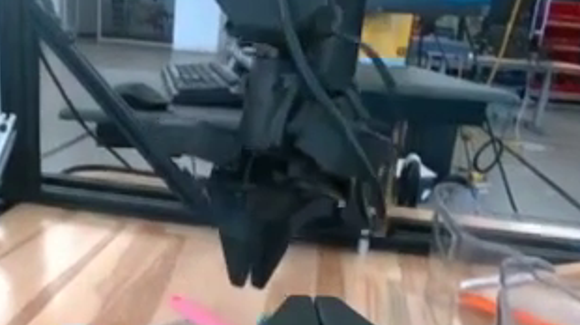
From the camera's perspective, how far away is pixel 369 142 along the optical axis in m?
0.390

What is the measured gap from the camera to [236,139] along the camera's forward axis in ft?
1.251

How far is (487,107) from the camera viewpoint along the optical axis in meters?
1.085

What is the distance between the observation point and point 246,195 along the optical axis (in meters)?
0.397

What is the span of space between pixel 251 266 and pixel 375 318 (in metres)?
0.169

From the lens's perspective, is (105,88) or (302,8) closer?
(302,8)

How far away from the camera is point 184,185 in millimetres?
706

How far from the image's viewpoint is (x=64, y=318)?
47.5 centimetres

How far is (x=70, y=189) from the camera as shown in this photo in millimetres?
730

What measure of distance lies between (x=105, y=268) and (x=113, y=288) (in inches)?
1.71

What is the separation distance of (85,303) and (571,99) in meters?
5.478

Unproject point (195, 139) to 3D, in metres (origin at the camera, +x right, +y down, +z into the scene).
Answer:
(-0.058, -0.014, 0.373)

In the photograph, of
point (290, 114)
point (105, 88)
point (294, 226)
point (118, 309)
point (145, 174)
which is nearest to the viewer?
point (290, 114)

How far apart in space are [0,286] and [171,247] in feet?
0.590

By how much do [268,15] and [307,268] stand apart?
0.343 meters

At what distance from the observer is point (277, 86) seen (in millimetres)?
383

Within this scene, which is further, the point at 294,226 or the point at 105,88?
the point at 105,88

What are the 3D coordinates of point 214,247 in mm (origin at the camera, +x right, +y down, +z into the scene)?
(-83, 93, 658)

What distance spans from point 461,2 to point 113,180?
57.4 cm

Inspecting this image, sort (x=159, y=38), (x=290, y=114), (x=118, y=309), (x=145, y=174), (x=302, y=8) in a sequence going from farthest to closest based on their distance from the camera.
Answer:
(x=159, y=38) > (x=145, y=174) > (x=118, y=309) > (x=290, y=114) > (x=302, y=8)

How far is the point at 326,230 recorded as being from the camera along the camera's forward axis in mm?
705

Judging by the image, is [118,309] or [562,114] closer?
[118,309]

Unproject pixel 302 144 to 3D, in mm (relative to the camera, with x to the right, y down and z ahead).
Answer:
(7, -11, 390)
